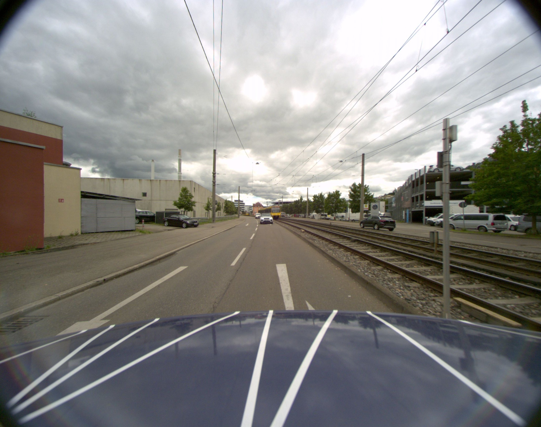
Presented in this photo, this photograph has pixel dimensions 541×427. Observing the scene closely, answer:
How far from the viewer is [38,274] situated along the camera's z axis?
5.11 m

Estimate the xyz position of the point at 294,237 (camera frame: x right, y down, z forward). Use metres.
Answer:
(1.52, 1.45, 12.42)

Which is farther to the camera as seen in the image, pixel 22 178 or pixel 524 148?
pixel 524 148

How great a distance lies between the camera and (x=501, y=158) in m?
14.1

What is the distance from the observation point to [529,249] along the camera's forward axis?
1032 cm

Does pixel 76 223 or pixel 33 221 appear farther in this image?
pixel 76 223

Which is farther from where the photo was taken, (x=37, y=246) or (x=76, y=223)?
(x=76, y=223)

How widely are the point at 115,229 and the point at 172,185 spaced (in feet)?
76.7

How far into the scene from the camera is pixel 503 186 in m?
15.5

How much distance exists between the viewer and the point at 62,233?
406 inches

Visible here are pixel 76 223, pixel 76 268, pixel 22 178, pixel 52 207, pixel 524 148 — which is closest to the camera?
pixel 76 268

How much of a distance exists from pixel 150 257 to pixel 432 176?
1690 inches

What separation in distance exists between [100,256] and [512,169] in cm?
2630

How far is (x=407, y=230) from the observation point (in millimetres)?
21393

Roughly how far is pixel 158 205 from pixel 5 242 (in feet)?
95.2

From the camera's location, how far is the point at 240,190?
6613cm

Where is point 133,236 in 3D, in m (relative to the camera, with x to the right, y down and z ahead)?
(-9.10, 1.35, 12.55)

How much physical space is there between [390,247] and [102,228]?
53.5ft

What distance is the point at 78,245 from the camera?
8917 mm

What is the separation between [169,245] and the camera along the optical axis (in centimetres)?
1015

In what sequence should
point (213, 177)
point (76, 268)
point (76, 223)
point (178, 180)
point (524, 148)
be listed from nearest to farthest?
1. point (76, 268)
2. point (76, 223)
3. point (524, 148)
4. point (213, 177)
5. point (178, 180)

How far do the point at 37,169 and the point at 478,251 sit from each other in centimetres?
1794

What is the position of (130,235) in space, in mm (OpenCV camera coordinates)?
(-9344, 1325, 12575)
